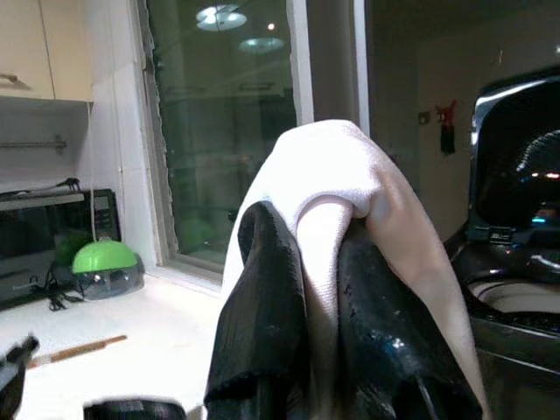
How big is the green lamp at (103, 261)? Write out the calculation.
True span ≈ 16.1 cm
Endpoints: (98, 242), (112, 296)
Span in the image = √((112 - 98)² + (296 - 242)²) = 56 px
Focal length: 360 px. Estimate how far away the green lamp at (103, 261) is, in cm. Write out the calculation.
Depth = focal length × true span / span in the image = 360 × 16.1 / 56 = 103.5 cm
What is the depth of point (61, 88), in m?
1.217
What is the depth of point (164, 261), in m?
1.068
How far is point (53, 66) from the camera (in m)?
1.202
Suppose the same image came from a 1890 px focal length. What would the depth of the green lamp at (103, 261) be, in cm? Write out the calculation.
Depth = focal length × true span / span in the image = 1890 × 16.1 / 56 = 543.4 cm
